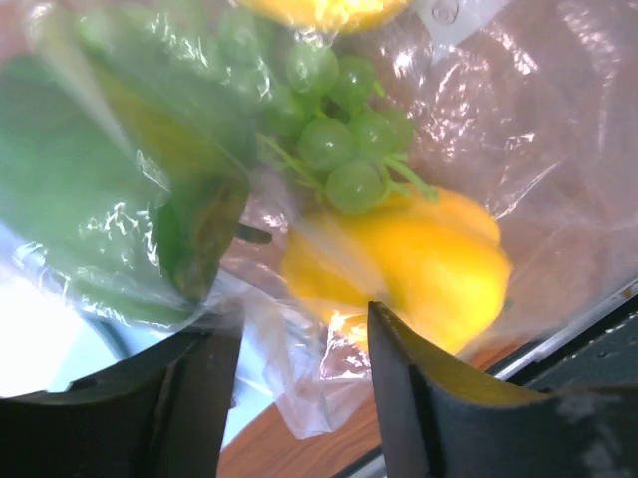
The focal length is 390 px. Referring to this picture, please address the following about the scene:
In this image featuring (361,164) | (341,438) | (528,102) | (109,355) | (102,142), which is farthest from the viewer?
(341,438)

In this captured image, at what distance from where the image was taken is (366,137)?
144 millimetres

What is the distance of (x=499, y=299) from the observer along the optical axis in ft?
0.456

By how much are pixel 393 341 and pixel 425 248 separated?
0.151 feet

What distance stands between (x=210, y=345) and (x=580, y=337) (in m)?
0.235

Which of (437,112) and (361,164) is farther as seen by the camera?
(437,112)

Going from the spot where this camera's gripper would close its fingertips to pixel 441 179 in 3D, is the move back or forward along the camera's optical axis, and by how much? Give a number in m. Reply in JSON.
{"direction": "forward", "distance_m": 0.039}

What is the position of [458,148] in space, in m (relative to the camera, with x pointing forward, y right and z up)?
(0.183, 0.063, 0.044)

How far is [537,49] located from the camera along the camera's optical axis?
0.163 metres

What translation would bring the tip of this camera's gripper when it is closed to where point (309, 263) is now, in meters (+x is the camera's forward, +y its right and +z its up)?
(0.011, 0.002, 0.016)

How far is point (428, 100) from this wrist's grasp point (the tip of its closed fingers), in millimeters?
105

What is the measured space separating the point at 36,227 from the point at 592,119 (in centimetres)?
21.5

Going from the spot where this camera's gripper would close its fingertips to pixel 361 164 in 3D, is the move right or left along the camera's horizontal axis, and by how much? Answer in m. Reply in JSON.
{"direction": "right", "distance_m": 0.021}

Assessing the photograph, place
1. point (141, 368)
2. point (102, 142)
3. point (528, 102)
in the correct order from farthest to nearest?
point (528, 102), point (102, 142), point (141, 368)

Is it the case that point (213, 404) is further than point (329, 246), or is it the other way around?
point (329, 246)

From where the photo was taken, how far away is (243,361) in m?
0.257

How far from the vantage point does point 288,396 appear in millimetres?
263

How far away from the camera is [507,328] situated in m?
0.235

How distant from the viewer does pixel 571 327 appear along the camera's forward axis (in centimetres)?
23.4

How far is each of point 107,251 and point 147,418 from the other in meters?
0.051

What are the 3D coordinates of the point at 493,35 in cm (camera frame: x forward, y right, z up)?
(15.9, 7.0, 8.6)

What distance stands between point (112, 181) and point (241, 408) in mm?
228

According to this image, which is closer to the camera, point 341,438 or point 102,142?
point 102,142

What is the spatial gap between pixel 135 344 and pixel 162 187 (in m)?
0.192

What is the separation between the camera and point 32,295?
0.228 metres

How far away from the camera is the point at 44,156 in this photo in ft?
0.323

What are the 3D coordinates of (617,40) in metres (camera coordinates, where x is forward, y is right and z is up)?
(0.159, 0.121, 0.084)
